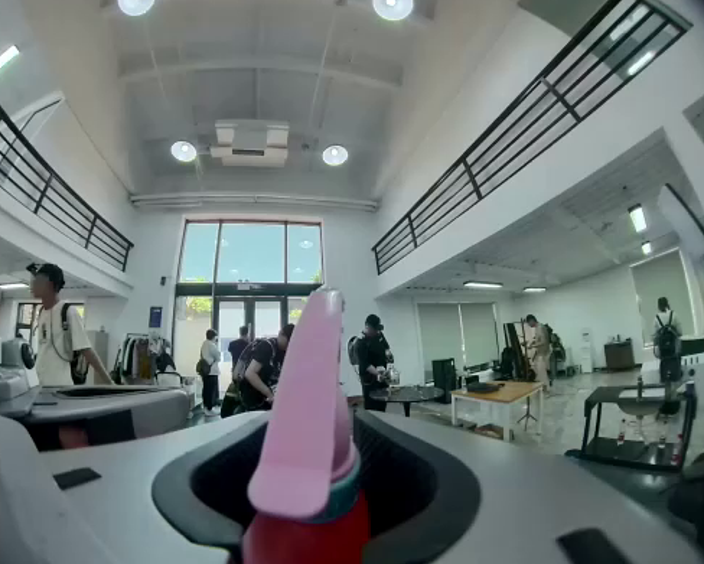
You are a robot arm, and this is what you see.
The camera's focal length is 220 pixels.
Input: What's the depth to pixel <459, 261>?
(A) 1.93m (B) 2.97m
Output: B
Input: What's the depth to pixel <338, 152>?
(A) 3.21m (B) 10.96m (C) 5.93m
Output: A
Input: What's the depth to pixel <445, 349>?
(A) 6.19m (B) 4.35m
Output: B
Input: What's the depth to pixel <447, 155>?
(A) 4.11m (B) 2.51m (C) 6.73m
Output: B
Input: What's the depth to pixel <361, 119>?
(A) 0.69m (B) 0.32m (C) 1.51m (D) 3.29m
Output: D
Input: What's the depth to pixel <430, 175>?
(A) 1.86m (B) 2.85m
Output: B
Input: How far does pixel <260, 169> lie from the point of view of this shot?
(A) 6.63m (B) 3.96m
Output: B
